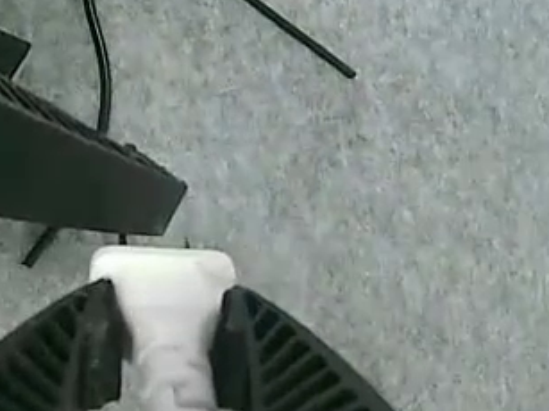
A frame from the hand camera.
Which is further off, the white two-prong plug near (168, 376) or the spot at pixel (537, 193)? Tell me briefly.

The spot at pixel (537, 193), I'd say.

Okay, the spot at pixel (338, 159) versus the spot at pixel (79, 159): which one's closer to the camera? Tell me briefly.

Looks like the spot at pixel (79, 159).

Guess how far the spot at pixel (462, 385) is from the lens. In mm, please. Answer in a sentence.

Its depth is about 417 mm.

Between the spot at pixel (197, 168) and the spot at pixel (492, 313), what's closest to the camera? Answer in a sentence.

The spot at pixel (197, 168) is closer to the camera.

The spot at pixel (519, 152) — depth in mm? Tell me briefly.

Roughly 454 mm.

